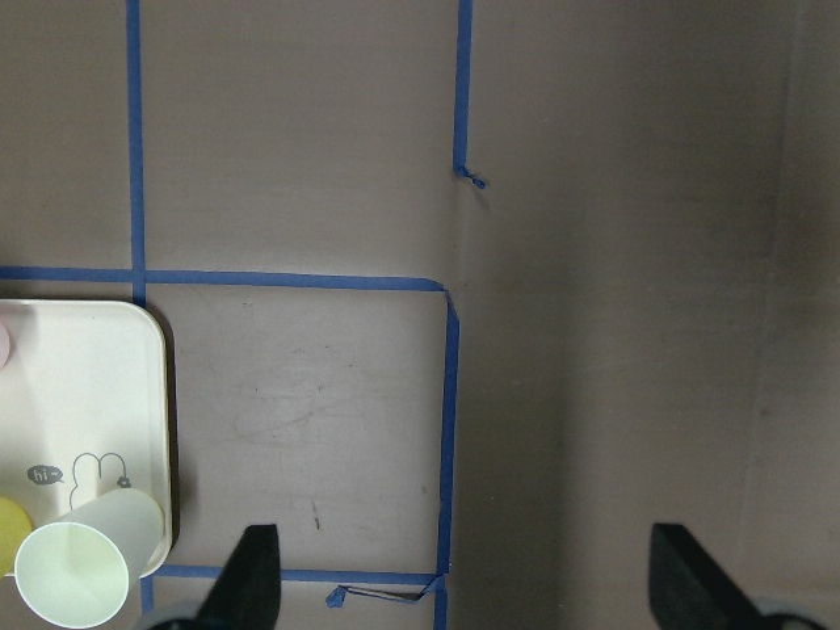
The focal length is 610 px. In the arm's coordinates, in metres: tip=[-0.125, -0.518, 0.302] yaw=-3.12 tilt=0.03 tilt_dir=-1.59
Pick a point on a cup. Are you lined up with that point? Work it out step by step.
Cup: at (80, 563)
Spot straight below the gripper: (442, 359)
Gap right in the image ~ -0.275 m
Gap up in the image ~ -0.144 m
Image right, in the arm's axes = (cos(yaw), sin(yaw)) = (cos(-3.12), sin(-3.12)) = (-1.000, -0.022)
Image up, in the arm's axes = (-sin(yaw), cos(yaw)) = (0.022, -1.000)
Move = gap right * image right + gap up * image up = -0.275 * (-1.000, -0.022) + (-0.144) * (0.022, -1.000) = (0.272, 0.150) m
New position = tip + move = (-0.125, -0.518) + (0.272, 0.150) = (0.147, -0.368) m
Distance to move = sqrt(0.272**2 + 0.150**2) = 0.311 m
Lined up (within 0.02 m)? 0.311 >= 0.02, so no
